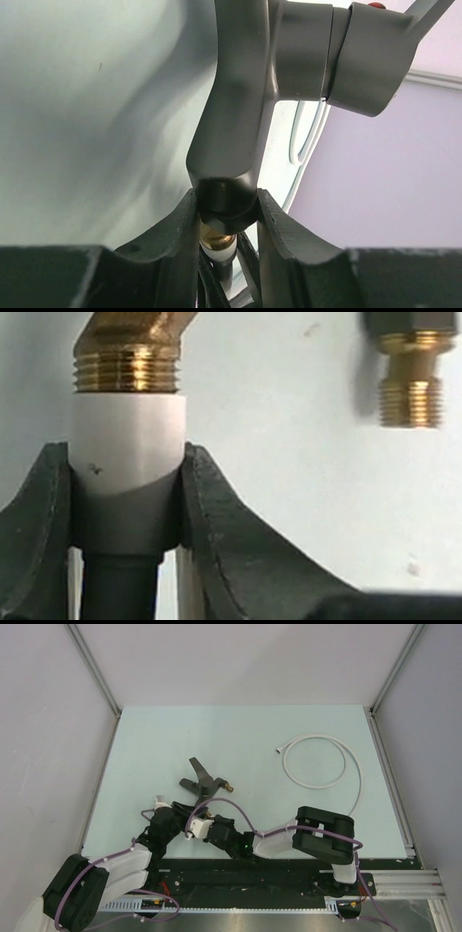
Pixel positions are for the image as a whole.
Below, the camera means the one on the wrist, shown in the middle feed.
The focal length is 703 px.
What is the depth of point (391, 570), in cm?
25.8
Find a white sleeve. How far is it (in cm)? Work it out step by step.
Position in the image: (129, 427)
Endpoints: (121, 552), (129, 393)
Apparent size = sqrt((129 - 121)**2 + (552 - 393)**2) = 159 px
Actual size ~ 2.7 cm
Distance = focal length * actual size / apparent size = 703 * 2.7 / 159 = 11.9 cm
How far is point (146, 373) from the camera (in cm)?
12.3
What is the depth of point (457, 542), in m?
0.29
